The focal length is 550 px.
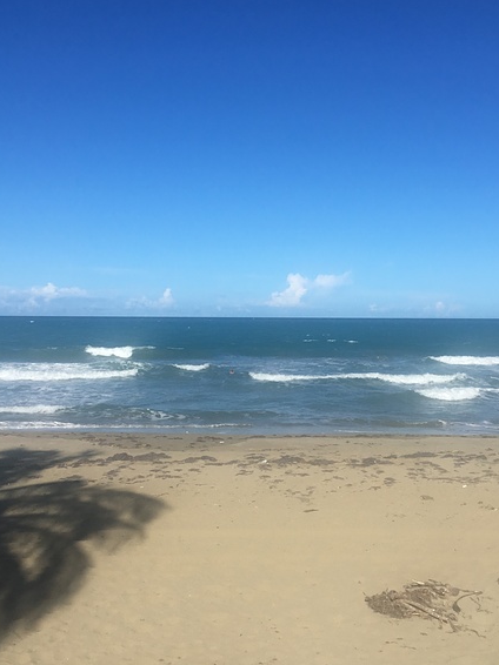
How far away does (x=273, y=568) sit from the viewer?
19.2ft

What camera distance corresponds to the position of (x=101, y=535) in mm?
6672

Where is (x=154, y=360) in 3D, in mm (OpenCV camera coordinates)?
(-6270, 1928, 36890)

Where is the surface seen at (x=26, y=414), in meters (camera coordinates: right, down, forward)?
(-6.92, 2.58, 17.22)

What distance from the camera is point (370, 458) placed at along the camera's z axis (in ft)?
35.7

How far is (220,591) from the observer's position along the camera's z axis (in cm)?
537

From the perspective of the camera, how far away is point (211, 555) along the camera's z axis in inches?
246

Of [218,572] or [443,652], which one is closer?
[443,652]

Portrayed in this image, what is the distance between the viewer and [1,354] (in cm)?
3911

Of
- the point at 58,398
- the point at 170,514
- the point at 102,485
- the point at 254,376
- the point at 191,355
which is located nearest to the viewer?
the point at 170,514

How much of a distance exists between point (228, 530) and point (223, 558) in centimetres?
84

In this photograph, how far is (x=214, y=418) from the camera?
16378mm

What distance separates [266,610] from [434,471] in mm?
5785

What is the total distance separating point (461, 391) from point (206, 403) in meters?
10.4

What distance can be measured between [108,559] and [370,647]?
122 inches

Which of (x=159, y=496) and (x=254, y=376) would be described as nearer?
(x=159, y=496)

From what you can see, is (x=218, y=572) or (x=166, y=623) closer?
(x=166, y=623)

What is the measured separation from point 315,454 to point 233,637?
6.98 meters

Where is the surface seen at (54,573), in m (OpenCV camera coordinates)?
(-2.01, 2.51, 5.57)

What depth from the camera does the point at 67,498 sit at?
8093 millimetres

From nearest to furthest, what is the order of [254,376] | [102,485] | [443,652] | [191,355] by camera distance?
[443,652] → [102,485] → [254,376] → [191,355]

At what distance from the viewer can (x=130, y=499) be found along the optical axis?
317 inches

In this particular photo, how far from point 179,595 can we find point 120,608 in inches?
23.1
